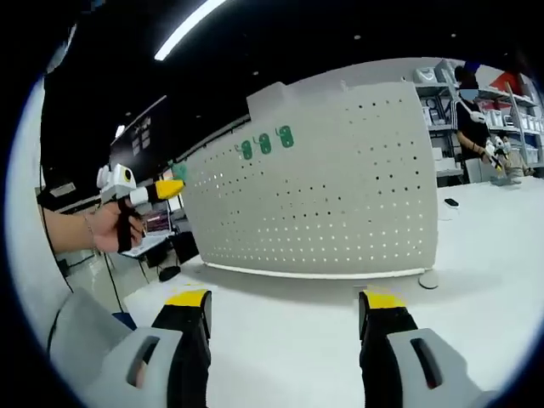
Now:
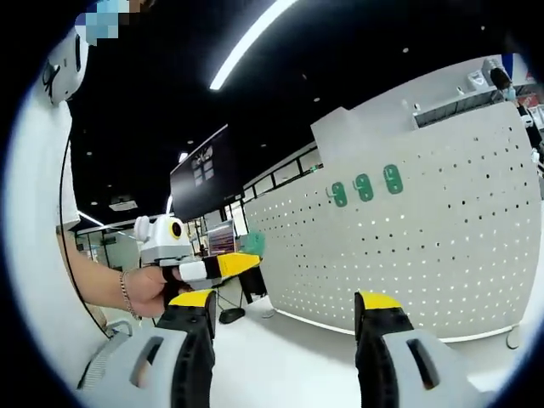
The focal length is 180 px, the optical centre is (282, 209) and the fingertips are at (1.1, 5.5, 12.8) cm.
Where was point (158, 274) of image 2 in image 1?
[115, 207]
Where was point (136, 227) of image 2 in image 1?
[99, 176]
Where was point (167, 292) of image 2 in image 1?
[120, 224]
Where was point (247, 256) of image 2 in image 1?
[175, 182]
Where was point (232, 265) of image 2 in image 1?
[165, 189]
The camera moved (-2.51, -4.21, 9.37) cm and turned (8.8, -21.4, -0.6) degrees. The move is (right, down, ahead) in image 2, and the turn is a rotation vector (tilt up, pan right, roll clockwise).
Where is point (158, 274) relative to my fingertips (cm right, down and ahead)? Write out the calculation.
Same point in image 1: (115, 207)
Lens distortion: too large to triangulate
Estimated depth ~ 18.5 cm
Right of the camera ~ -16.4 cm
Down from the camera ~ 8.7 cm
From the fingertips = (right, down, depth) - fingertips = (-16.4, 8.7, 18.5) - (1.1, 5.5, 12.8) = (-17.5, 3.2, 5.7) cm
Between the fingers? no
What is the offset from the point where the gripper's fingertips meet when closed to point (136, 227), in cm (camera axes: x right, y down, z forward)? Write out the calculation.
Same point in image 1: (99, 176)
Lens distortion: too large to triangulate
Estimated depth ~ 19.9 cm
Right of the camera ~ -21.4 cm
Down from the camera ~ 2.7 cm
From the fingertips = (right, down, depth) - fingertips = (-21.4, 2.7, 19.9) - (1.1, 5.5, 12.8) = (-22.5, -2.8, 7.1) cm
Between the fingers? no
